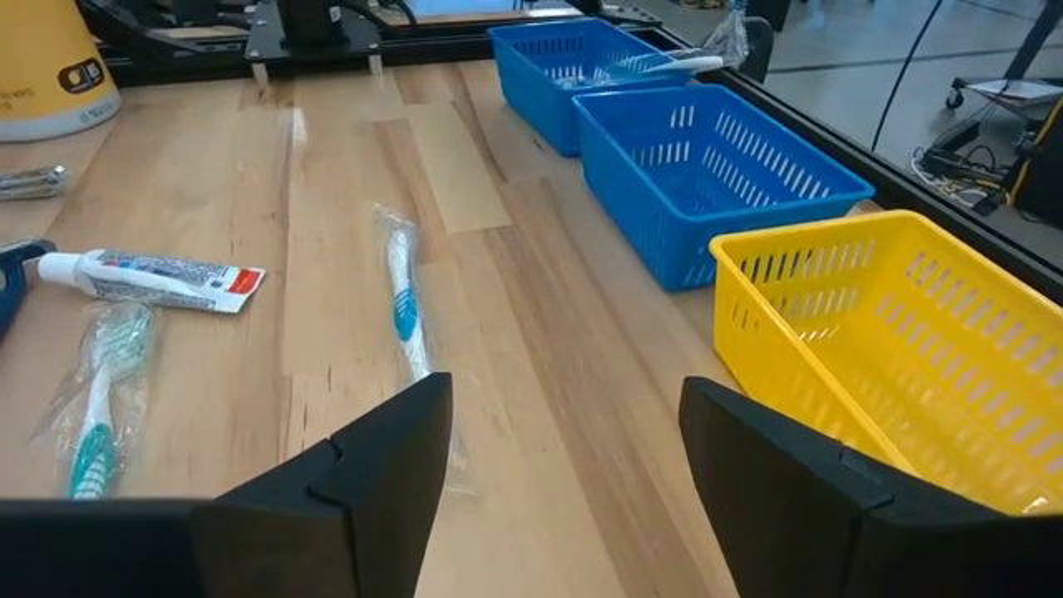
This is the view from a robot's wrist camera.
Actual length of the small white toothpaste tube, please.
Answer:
~107 millimeters
